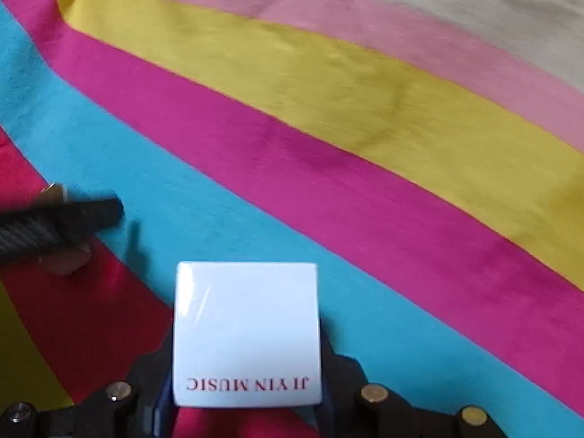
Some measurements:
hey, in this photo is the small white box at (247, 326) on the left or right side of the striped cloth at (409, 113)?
left
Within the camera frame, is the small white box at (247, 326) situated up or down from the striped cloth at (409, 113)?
down
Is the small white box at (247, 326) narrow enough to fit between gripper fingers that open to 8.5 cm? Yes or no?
yes
